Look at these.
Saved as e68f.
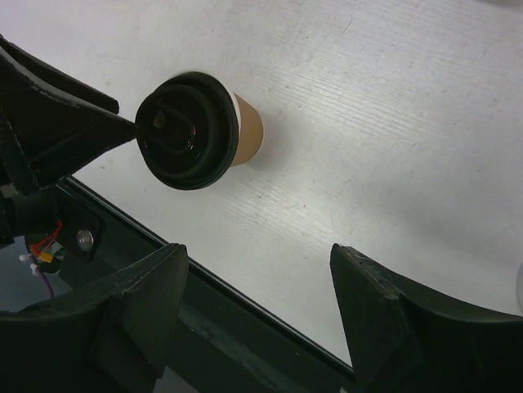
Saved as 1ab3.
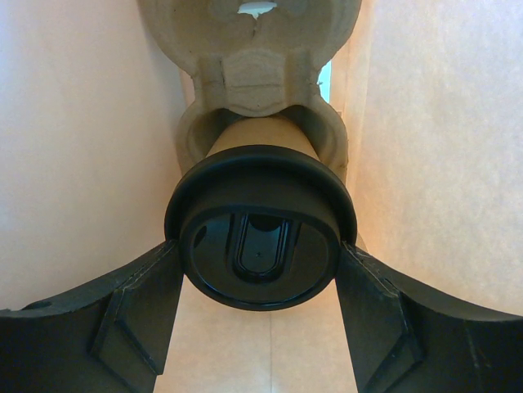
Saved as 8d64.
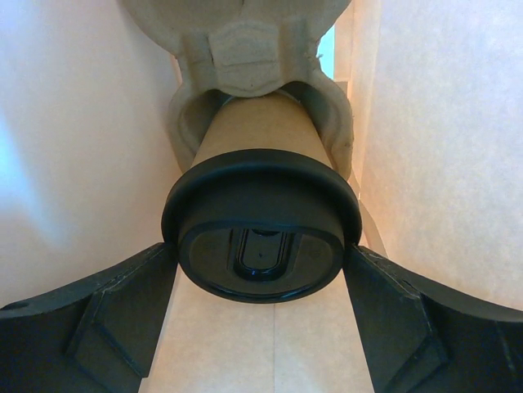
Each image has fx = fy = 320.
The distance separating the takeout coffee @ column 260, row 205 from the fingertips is 1.5 inches.
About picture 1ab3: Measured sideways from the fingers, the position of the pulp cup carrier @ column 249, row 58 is 0.1 inches to the left.
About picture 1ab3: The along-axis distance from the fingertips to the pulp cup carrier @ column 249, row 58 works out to 3.7 inches.
